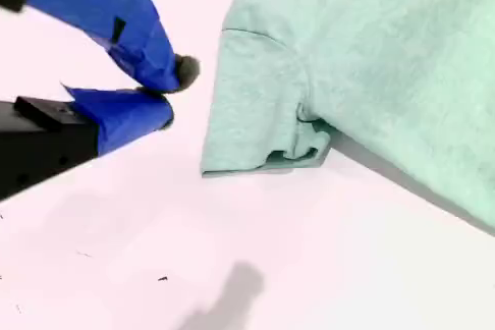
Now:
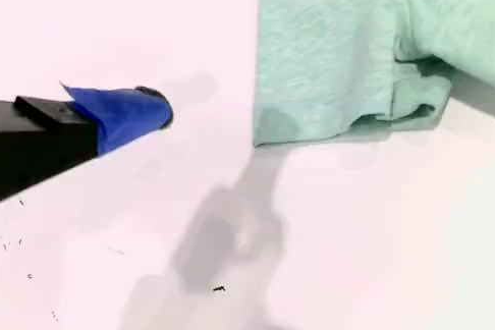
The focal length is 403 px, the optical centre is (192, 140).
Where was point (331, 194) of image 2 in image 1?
[247, 210]
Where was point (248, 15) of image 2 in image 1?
[208, 82]
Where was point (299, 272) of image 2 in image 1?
[220, 265]
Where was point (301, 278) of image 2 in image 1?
[221, 269]
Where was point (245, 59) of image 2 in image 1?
[203, 113]
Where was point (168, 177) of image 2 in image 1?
[137, 194]
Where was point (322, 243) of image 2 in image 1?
[237, 245]
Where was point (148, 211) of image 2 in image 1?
[118, 219]
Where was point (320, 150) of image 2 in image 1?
[244, 180]
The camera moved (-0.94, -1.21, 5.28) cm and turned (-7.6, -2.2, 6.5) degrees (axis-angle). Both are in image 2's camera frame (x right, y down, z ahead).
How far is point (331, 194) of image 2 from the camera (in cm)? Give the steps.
Match in image 1: (247, 210)
Lens distortion: small
With the camera's turn undone = (247, 210) rotated by (7.6, 2.2, -6.5) degrees = (267, 149)
Disparity in x = 267 - 331 = -64 px
Pixels from centre = 267 - 192 = 75 px
Depth = (focal length * move right - pixels from centre * move ahead) / disparity = (403 * (-0.94) - 75 * 5.28) / (-64) = (-378.82 - 396) / (-64) = -774.82 / (-64) = 12.1 cm
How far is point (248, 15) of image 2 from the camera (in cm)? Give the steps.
Match in image 1: (208, 82)
Lens distortion: small
With the camera's turn undone = (208, 82) rotated by (7.6, 2.2, -6.5) degrees = (214, 24)
Disparity in x = 214 - 248 = -34 px
Pixels from centre = 214 - 192 = 22 px
Depth = (focal length * move right - pixels from centre * move ahead) / disparity = (403 * (-0.94) - 22 * 5.28) / (-34) = (-378.82 - 116.16) / (-34) = -494.98 / (-34) = 14.6 cm
